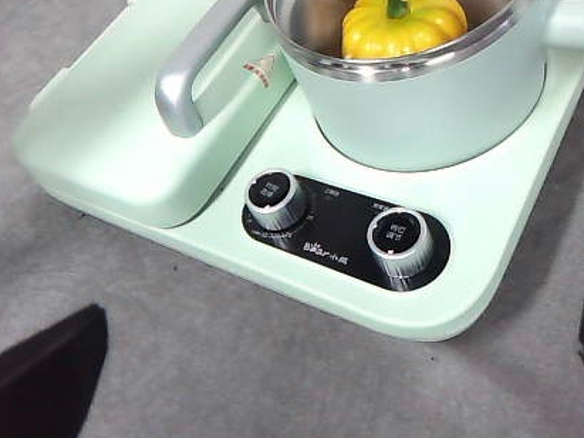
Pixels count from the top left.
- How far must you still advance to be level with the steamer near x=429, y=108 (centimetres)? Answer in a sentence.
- Depth-wise, along the approach, the steamer near x=429, y=108 lies in front of the fingers by 22.3 centimetres.
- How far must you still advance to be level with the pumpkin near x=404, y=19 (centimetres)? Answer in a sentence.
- Depth-wise, along the approach, the pumpkin near x=404, y=19 lies in front of the fingers by 27.8 centimetres.
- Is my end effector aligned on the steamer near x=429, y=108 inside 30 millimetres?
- No.
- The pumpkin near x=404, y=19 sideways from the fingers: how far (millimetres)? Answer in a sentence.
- The left-right offset of the pumpkin near x=404, y=19 with respect to the end effector is 36 millimetres to the right.
